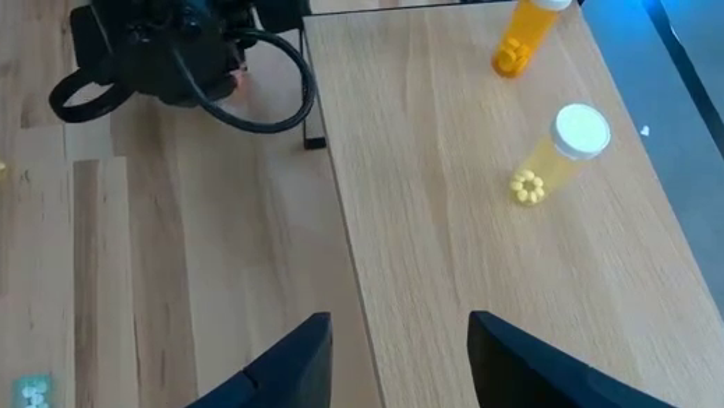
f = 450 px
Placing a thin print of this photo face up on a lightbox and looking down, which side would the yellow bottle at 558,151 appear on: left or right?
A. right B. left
A
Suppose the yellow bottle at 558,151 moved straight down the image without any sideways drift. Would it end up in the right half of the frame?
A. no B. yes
B
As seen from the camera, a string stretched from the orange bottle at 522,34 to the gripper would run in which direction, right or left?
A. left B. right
A
